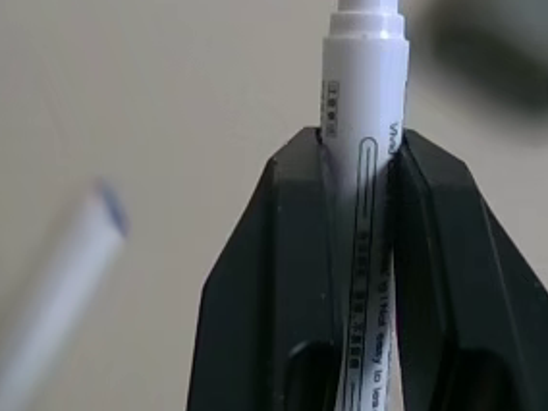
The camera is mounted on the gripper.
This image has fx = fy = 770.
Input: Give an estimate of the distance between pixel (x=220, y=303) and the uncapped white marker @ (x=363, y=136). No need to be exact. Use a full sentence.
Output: A straight line from pixel (x=220, y=303) to the uncapped white marker @ (x=363, y=136) would be 37 millimetres long.
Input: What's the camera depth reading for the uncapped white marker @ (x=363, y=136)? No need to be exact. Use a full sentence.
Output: Judging by eye, the uncapped white marker @ (x=363, y=136) is 114 millimetres from the camera.
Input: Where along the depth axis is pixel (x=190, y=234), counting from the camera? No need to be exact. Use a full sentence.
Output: Pixel (x=190, y=234) sits 238 millimetres from the camera.
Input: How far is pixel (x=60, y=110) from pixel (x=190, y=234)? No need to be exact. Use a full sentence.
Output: The 3D distance between pixel (x=60, y=110) and pixel (x=190, y=234) comes to 58 millimetres.
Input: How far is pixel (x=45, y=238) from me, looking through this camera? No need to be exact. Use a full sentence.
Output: In camera coordinates, pixel (x=45, y=238) has a depth of 232 millimetres.
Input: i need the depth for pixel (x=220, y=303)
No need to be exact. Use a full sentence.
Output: From the lens, pixel (x=220, y=303) is about 93 millimetres away.
